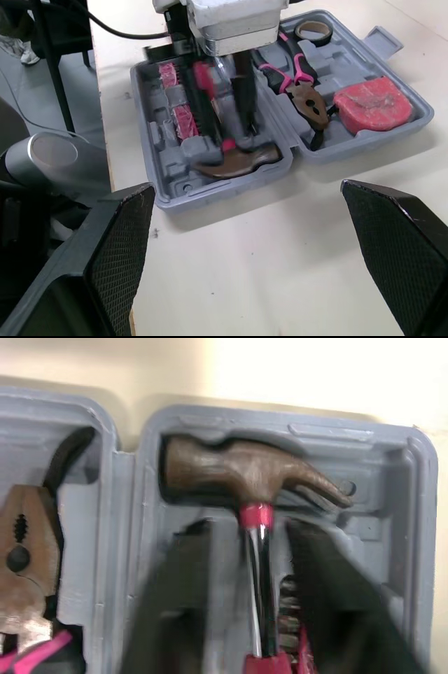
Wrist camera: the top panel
<question>The red tape measure located at (372, 104) and the tape roll located at (313, 28): which is further from the camera?</question>
<answer>the tape roll</answer>
<question>Please work out how wide the red tape measure located at (372, 104) is. Roughly is fine.</question>
<answer>6cm</answer>
